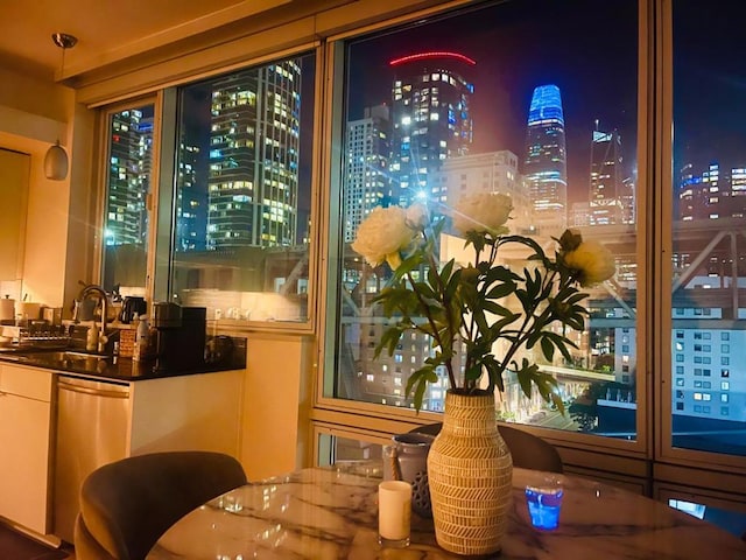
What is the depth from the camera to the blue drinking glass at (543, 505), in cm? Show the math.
Edges: (543, 485), (543, 530)
True span across the view ≈ 10.5 cm
Apparent span = 530 − 485 = 45 px
Focal length ≈ 550 px
Depth = focal length × true span ÷ apparent span = 550 × 10.5 ÷ 45 = 128.3 cm
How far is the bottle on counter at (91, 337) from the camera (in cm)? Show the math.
Edges: (93, 321), (91, 352)
True span across the view ≈ 19.2 cm
Apparent span = √((93 − 91)² + (352 − 321)²) = 31 px
Depth = focal length × true span ÷ apparent span = 550 × 19.2 ÷ 31 = 340.6 cm
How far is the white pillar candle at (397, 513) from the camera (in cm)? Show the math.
Edges: (394, 480), (391, 545)
True span across the view ≈ 12.0 cm
Apparent span = √((394 − 391)² + (545 − 480)²) = 65 px
Depth = focal length × true span ÷ apparent span = 550 × 12.0 ÷ 65 = 101.5 cm
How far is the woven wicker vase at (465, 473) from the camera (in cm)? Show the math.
Edges: (470, 394), (470, 556)
True span across the view ≈ 28.2 cm
Apparent span = 556 − 394 = 162 px
Depth = focal length × true span ÷ apparent span = 550 × 28.2 ÷ 162 = 95.7 cm
